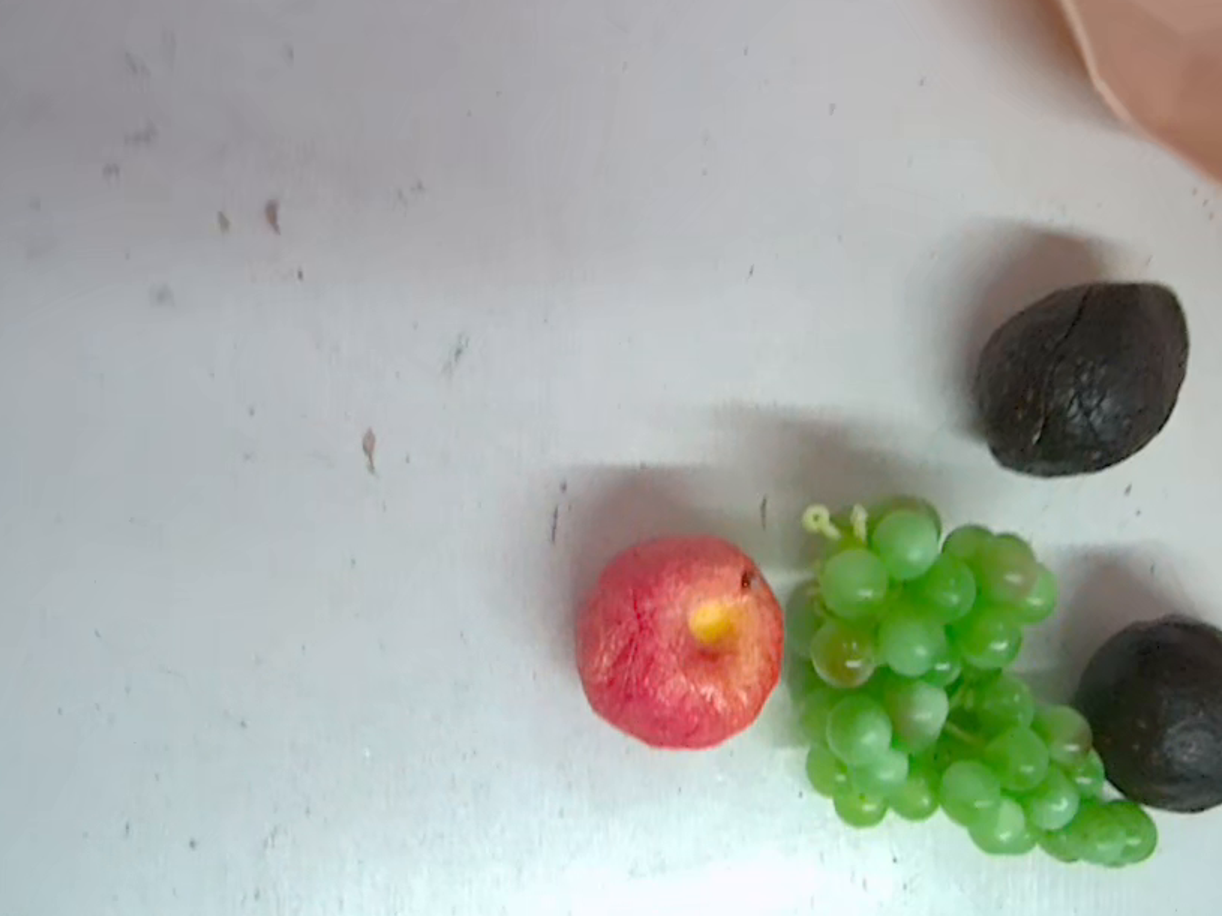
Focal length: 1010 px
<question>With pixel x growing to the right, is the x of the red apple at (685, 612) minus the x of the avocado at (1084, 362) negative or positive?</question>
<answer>negative</answer>
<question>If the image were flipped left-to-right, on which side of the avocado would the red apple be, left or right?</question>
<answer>right</answer>
